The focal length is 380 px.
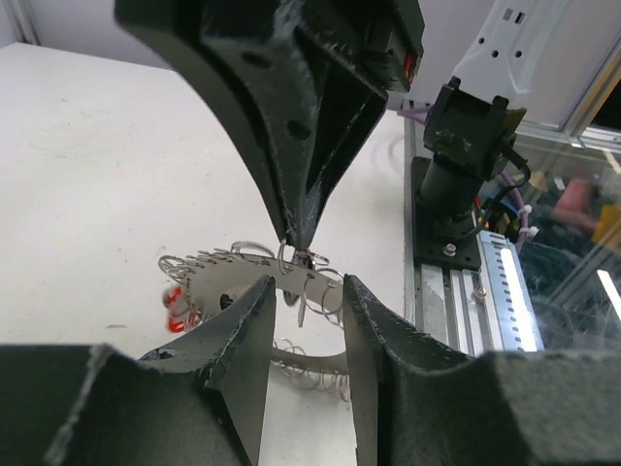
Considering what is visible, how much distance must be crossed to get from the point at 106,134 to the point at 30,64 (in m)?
0.265

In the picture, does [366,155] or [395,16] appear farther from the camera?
[366,155]

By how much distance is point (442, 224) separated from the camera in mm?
425

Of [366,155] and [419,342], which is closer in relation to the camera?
[419,342]

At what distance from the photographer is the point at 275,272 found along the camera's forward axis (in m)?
0.190

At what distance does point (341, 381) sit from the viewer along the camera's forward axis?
0.293m

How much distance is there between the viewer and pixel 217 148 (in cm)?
50.1

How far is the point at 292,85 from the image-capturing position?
0.098 metres

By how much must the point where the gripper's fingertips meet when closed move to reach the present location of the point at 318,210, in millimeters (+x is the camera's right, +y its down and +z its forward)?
(4, -31, 30)

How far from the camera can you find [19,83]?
56.5cm

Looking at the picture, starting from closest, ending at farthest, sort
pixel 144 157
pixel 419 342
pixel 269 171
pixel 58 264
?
1. pixel 419 342
2. pixel 269 171
3. pixel 58 264
4. pixel 144 157

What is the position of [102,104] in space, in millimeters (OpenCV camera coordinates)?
(-304, -193, 548)

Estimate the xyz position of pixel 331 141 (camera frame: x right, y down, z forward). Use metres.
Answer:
(0.008, -0.039, 0.157)

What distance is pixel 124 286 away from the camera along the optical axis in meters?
0.331

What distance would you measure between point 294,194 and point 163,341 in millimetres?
211

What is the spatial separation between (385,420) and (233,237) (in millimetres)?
340

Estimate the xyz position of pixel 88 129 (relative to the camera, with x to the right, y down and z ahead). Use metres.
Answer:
(-0.294, -0.142, 0.498)

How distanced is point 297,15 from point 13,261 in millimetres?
373

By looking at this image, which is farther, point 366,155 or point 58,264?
point 366,155

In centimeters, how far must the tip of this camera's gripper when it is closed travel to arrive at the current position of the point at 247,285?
6.2

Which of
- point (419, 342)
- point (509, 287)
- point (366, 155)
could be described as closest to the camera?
point (419, 342)

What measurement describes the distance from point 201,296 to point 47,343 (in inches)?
6.31

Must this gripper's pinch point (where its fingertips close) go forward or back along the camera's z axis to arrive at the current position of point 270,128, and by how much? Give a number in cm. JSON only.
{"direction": "back", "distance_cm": 2.5}

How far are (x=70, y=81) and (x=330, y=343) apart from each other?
1.903 ft

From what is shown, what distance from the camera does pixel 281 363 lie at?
297mm

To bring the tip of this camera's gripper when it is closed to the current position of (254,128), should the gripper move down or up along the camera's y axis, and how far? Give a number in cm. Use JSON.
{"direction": "up", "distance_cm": 5.5}

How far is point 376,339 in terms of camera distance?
0.275 feet
